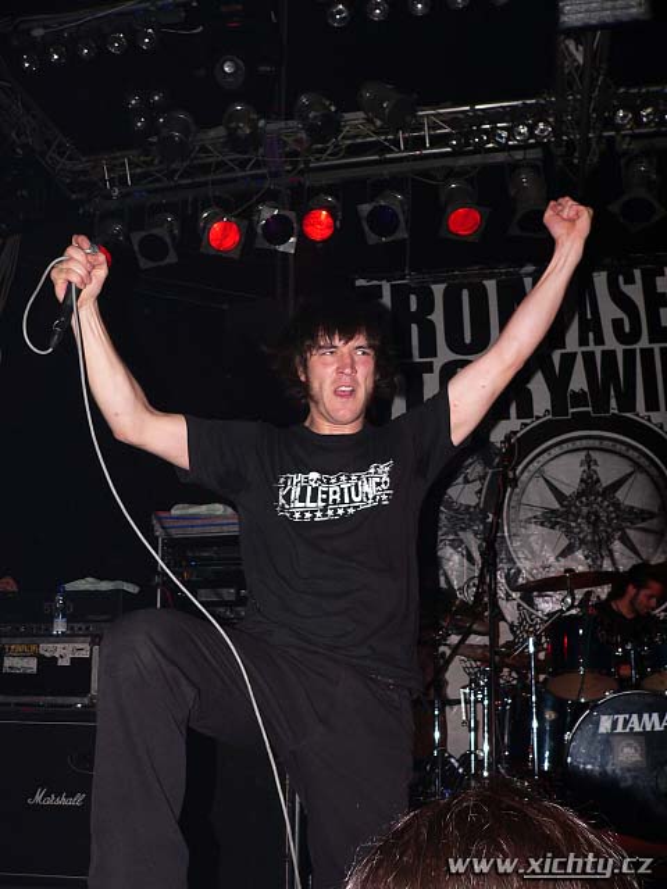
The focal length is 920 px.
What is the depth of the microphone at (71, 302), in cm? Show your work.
Opposite edges: (103, 247), (48, 345)
Actual size parallel to the image plane ≈ 20.7 cm
Apparent size = √((103 − 48)² + (345 − 247)²) = 112 px
Distance from the camera = focal length × actual size ÷ apparent size = 920 × 20.7 ÷ 112 = 170.0 cm
